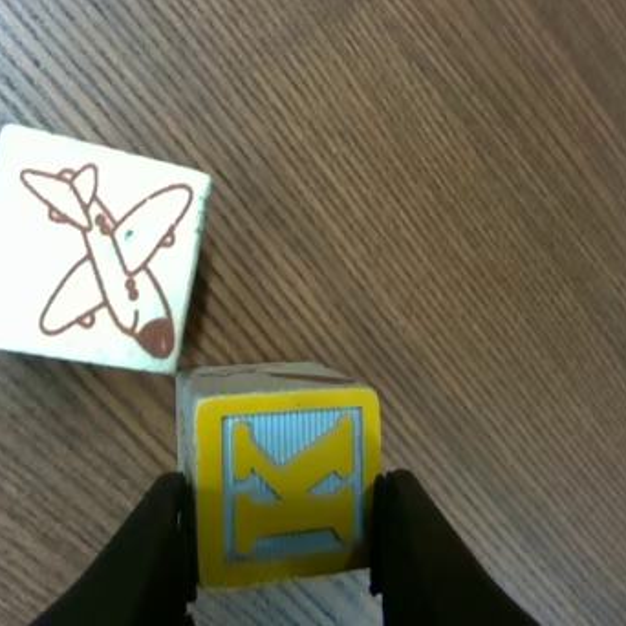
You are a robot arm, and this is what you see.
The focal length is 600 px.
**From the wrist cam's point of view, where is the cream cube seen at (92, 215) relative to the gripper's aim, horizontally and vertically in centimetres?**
Shift it 2.6 cm left and 4.6 cm up.

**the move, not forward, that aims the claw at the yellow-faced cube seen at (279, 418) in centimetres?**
Move the gripper 0.0 cm left and 1.8 cm up.

